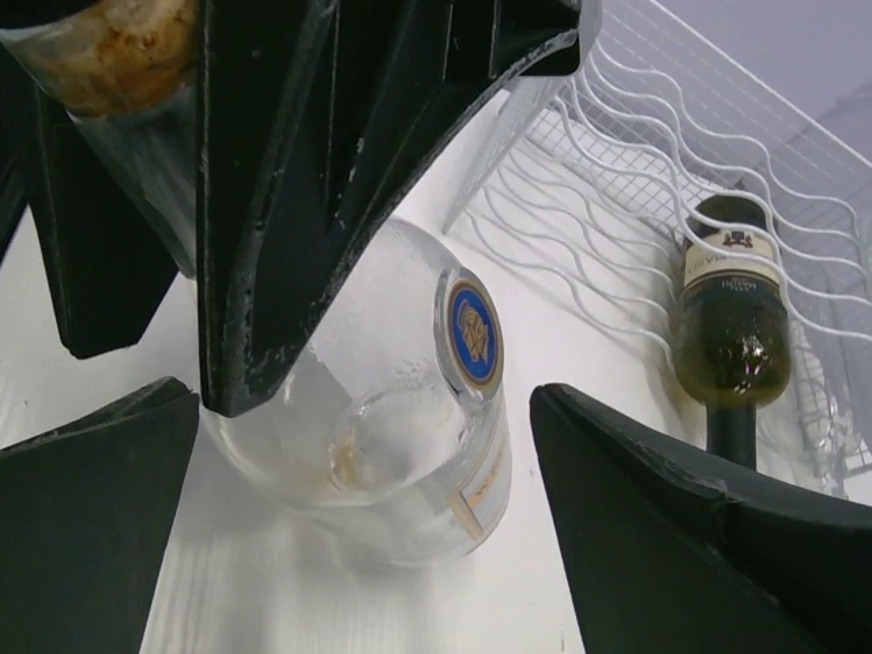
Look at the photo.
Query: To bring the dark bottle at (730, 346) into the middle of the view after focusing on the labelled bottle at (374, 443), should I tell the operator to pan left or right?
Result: right
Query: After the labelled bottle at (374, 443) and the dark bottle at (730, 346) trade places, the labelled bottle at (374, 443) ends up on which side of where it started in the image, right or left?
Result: right
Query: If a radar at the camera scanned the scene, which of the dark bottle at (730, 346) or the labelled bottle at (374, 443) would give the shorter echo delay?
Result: the labelled bottle
